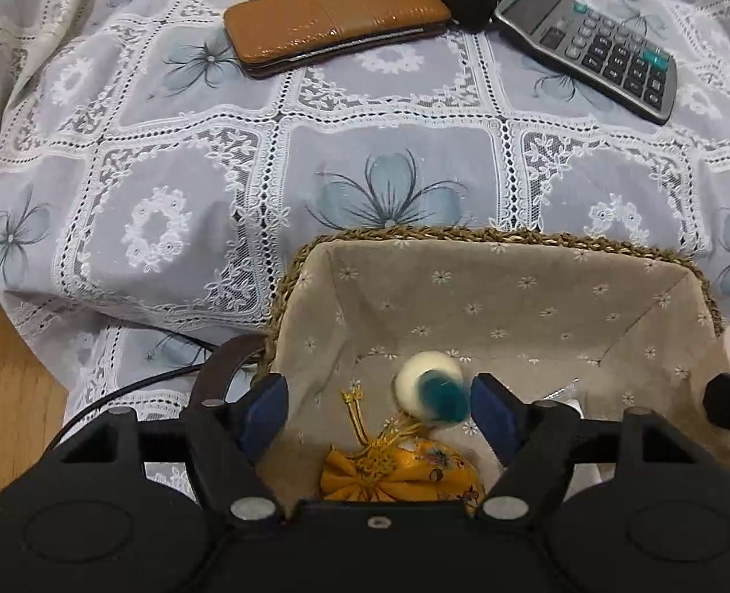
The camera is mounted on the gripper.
### Find the brown wallet and give the pixel.
column 337, row 20

### Find the distance between point column 95, row 31 and the camera.
approx. 26.6 cm

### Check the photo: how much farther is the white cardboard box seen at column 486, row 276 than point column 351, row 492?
not in this picture

### Where in the image can you see the woven basket?
column 492, row 237

### How far away from the viewer does the yellow pouch sit?
approx. 18.7 cm

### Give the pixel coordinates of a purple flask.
purple flask not found

### Point column 428, row 458 is how far from the camera?
approx. 19.3 cm

### Estimate the camera's range to the grey calculator.
approx. 24.2 cm

